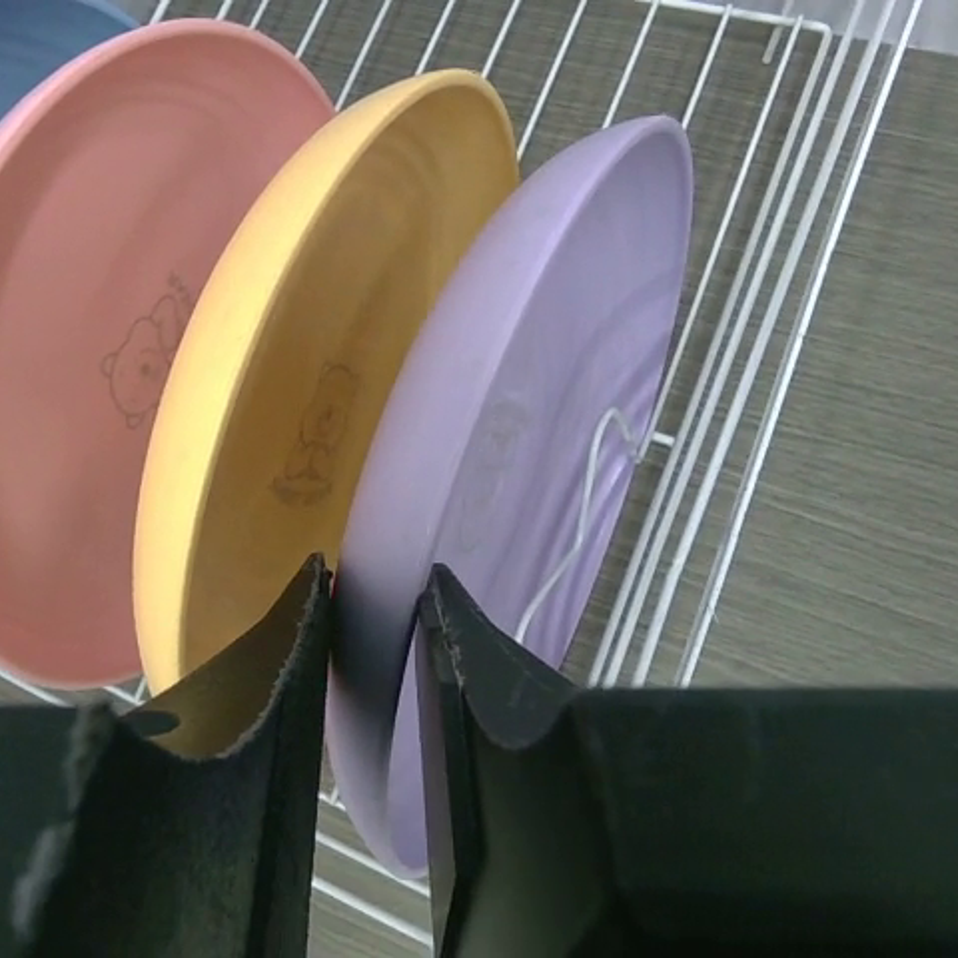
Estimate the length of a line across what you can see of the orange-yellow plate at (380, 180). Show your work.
Real size ≈ 14.3 cm
Edge pixels: (147, 675), (439, 73)
Size in the image = √((439 − 147)² + (675 − 73)²) = 669 px
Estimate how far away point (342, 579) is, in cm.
13.2
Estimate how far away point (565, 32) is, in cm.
36.2
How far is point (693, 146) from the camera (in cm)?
33.8
